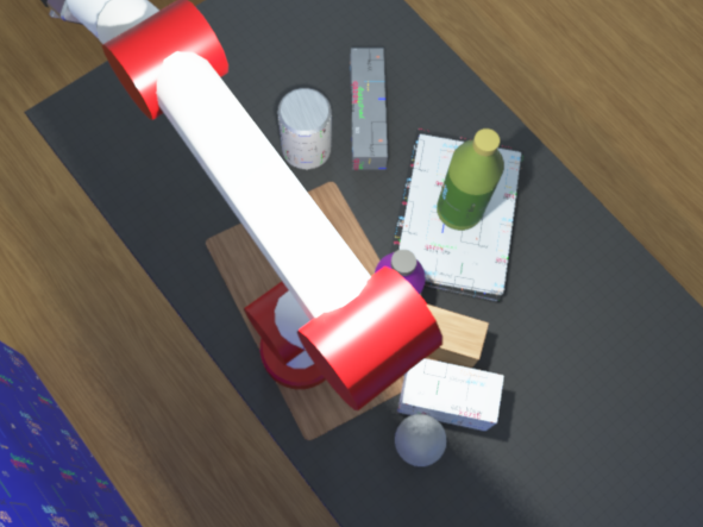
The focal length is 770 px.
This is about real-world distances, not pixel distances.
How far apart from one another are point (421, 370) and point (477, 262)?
0.644ft

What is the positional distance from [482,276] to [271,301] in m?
0.354

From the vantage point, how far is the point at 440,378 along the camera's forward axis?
98.0 centimetres

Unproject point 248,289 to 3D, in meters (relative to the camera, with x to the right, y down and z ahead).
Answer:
(-0.147, 0.037, 1.091)

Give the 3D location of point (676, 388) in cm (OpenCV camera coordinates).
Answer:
(45.1, 17.3, 106.3)

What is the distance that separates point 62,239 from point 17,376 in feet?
1.462

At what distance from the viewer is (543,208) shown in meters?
1.152

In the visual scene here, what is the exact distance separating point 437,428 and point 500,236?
0.300m

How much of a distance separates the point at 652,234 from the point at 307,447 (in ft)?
4.346

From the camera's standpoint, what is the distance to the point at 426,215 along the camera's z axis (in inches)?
43.77

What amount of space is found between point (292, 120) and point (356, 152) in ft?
0.378

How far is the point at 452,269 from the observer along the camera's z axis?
1085mm

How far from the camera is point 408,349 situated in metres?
0.600

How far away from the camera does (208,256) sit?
3.641 feet

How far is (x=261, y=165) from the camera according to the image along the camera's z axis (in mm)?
666

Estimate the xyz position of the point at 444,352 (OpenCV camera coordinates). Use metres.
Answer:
(0.123, 0.119, 1.018)

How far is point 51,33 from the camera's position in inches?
84.64

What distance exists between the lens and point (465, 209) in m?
1.039
